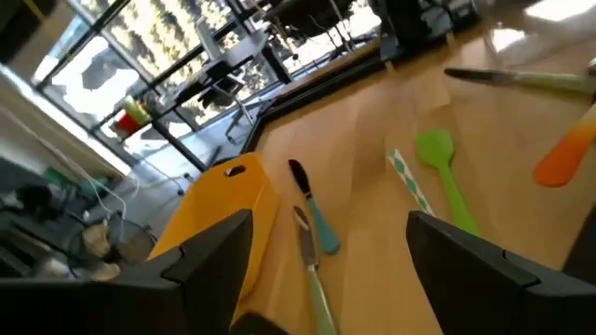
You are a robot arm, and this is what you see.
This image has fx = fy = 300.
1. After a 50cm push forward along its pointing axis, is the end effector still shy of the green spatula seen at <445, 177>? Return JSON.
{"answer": false}
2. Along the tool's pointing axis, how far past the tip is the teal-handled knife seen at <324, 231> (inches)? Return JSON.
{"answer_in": 8.7}
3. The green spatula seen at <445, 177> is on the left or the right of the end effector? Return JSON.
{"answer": "right"}
